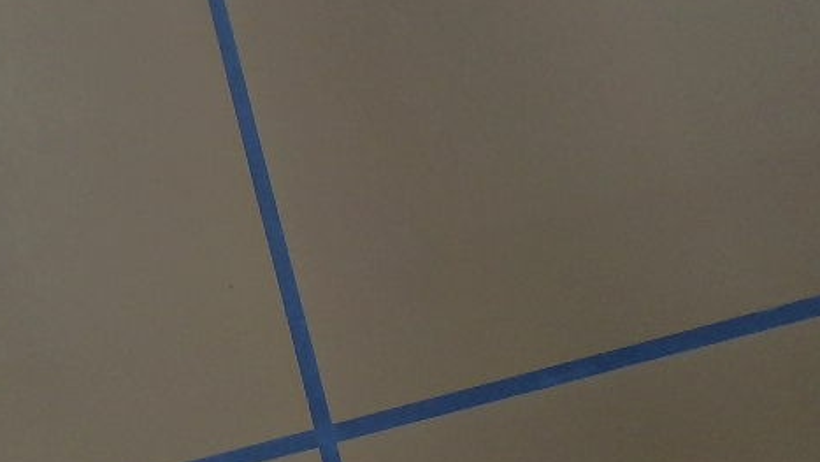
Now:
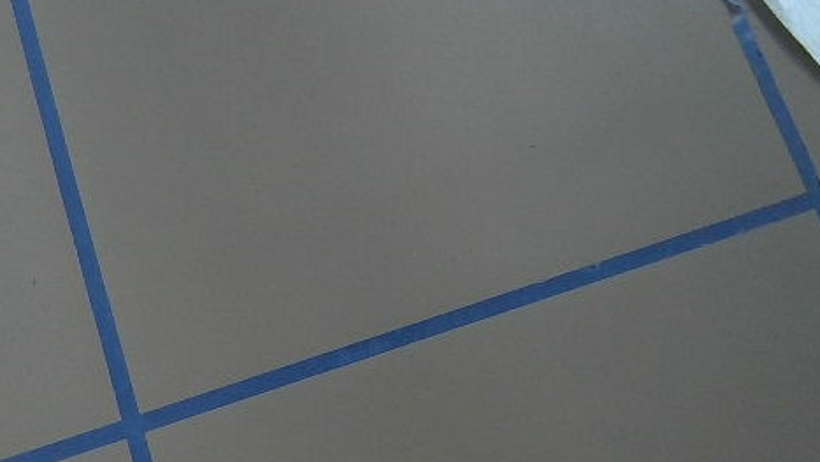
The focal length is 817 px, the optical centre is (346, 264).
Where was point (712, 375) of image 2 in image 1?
out of view
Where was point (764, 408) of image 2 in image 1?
out of view
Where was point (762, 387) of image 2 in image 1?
out of view
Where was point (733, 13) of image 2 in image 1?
out of view
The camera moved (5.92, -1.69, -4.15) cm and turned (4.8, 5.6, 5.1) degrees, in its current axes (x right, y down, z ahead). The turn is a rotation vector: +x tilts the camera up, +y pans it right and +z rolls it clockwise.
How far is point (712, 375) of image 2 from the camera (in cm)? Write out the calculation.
Match in image 1: out of view, so can't triangulate
Depth by eye ≈ 44.3 cm
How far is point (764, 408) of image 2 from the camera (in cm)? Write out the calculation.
Match in image 1: out of view, so can't triangulate
Depth by eye ≈ 43.9 cm
